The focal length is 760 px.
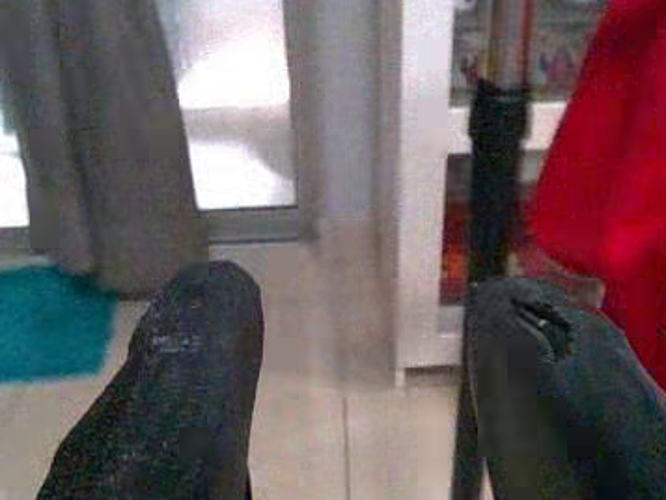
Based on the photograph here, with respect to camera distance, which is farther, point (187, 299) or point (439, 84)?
point (439, 84)

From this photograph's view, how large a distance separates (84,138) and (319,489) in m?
0.665

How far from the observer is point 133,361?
74 mm

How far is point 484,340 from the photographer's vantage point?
88mm

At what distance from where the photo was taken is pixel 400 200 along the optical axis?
1.069m

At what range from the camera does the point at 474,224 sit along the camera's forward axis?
446 millimetres

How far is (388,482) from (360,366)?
0.727 feet

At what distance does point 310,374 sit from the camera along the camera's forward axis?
1.191 metres

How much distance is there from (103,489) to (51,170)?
1257mm

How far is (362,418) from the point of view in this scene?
1112 mm

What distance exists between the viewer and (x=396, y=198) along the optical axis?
1.102 meters

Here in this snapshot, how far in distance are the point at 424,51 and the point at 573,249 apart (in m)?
0.461

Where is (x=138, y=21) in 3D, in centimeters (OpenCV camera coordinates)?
(-28.8, -33.5, 108.6)

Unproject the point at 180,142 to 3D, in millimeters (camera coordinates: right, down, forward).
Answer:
(-257, -177, 1233)

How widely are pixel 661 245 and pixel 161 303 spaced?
47.6 cm

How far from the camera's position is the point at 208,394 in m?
0.068

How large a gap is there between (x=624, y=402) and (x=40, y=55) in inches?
45.92

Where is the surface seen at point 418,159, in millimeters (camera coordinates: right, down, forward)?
(113, -121, 1019)

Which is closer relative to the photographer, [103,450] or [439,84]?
[103,450]

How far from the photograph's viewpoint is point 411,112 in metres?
0.978
